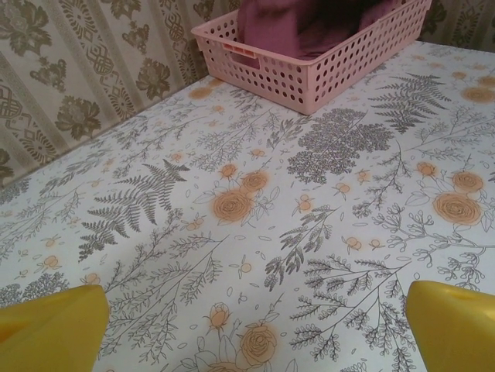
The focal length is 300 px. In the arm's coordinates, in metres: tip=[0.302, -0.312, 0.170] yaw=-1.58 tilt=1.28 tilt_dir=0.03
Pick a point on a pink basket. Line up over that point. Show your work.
Pink basket: pixel (309, 66)
Where the gripper would land: below the picture
Gap right in the picture ≈ 0.063 m
Gap up in the picture ≈ 0.316 m
Picture right, in the arm's axes = (cos(yaw), sin(yaw)) = (cos(-1.58), sin(-1.58)) = (-0.009, -1.000)
Picture up, in the arm's axes = (-sin(yaw), cos(yaw)) = (1.000, -0.009)
Move = gap right × picture right + gap up × picture up = 0.063 × (-0.009, -1.000) + 0.316 × (1.000, -0.009) = (0.315, -0.066) m
Target = tip + move = (0.302, -0.312) + (0.315, -0.066) = (0.617, -0.378) m
Length of the move = √(0.315² + (-0.066)²) = 0.322 m
Already lined up (within 0.02 m)? 0.322 ≥ 0.02, so no
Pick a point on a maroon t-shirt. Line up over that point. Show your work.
Maroon t-shirt: pixel (282, 23)
Where the gripper would land: below the picture
Gap right in the picture ≈ 0.043 m
Gap up in the picture ≈ 0.440 m
Picture right, in the arm's axes = (cos(yaw), sin(yaw)) = (cos(-1.58), sin(-1.58)) = (-0.009, -1.000)
Picture up, in the arm's axes = (-sin(yaw), cos(yaw)) = (1.000, -0.009)
Move = gap right × picture right + gap up × picture up = 0.043 × (-0.009, -1.000) + 0.440 × (1.000, -0.009) = (0.440, -0.047) m
Target = tip + move = (0.302, -0.312) + (0.440, -0.047) = (0.742, -0.359) m
Length of the move = √(0.440² + (-0.047)²) = 0.443 m
Already lined up (within 0.02 m)? 0.443 ≥ 0.02, so no
